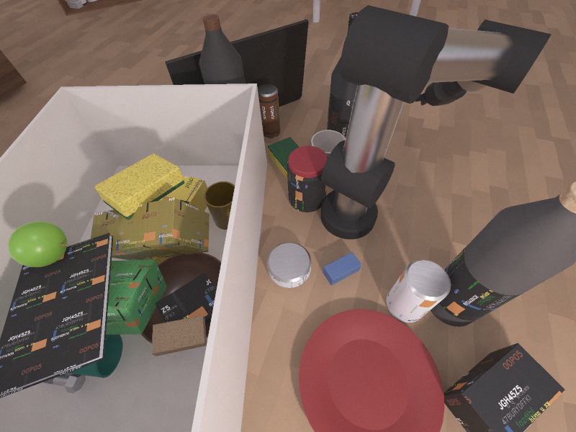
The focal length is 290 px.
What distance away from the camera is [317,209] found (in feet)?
2.138

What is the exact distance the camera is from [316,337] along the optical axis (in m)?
0.486

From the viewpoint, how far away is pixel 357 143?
451 mm

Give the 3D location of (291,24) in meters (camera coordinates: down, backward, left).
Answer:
(-0.460, -0.698, -0.008)

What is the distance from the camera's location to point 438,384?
44.0 centimetres

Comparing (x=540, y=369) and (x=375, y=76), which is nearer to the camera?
(x=375, y=76)

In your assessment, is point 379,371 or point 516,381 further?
point 379,371

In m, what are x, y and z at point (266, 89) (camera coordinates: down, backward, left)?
(-0.309, -0.709, 0.054)

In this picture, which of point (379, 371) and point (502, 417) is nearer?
point (502, 417)

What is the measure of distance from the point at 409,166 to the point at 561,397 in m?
0.504

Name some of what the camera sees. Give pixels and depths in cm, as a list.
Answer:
- box (189, 301): 46.3 cm
- book (57, 317): 37.7 cm
- can (417, 290): 41.9 cm

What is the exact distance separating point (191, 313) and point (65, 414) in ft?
0.814

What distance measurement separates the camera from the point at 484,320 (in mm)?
509

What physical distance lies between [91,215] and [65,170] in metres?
0.117

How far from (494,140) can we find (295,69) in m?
0.569

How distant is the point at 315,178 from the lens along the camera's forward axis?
566 millimetres

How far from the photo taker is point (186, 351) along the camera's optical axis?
1.619ft

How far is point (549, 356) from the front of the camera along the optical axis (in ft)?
1.553
